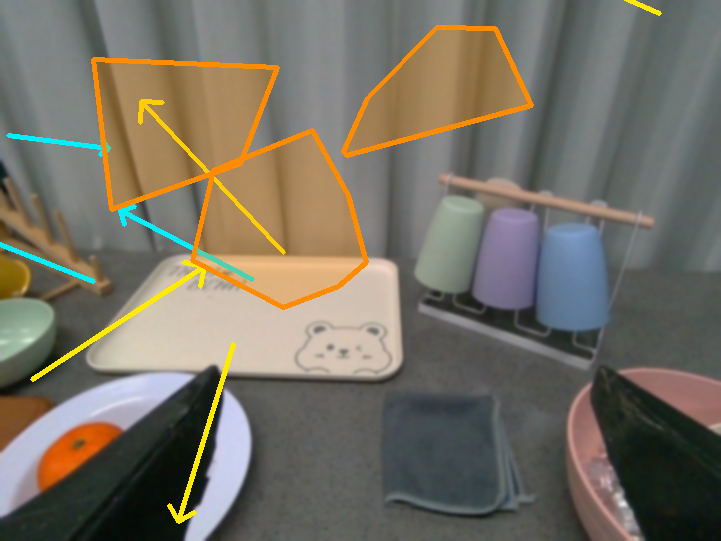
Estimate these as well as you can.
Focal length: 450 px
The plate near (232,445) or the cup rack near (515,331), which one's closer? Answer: Of the cup rack near (515,331) and the plate near (232,445), the one in front from the camera's view is the plate.
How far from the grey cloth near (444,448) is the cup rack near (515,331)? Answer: The segment joining the cup rack near (515,331) and the grey cloth near (444,448) has a length of 0.224 meters.
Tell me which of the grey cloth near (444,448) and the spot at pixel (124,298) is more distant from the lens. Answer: Seen from the camera, of the grey cloth near (444,448) and the spot at pixel (124,298) the further one is the spot at pixel (124,298).
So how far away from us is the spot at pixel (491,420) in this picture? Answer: In this image, the depth of the spot at pixel (491,420) is roughly 0.453 meters.
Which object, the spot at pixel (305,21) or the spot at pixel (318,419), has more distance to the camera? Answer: Of the pair the spot at pixel (305,21) and the spot at pixel (318,419), the one farther out is the spot at pixel (305,21).
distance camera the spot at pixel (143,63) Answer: The spot at pixel (143,63) has a depth from the camera of 0.617 meters.
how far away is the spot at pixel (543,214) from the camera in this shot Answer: Measured from the camera, the spot at pixel (543,214) is 0.568 meters away.
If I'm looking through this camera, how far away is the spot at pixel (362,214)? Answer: From where the picture was taken, the spot at pixel (362,214) is about 0.736 meters away.
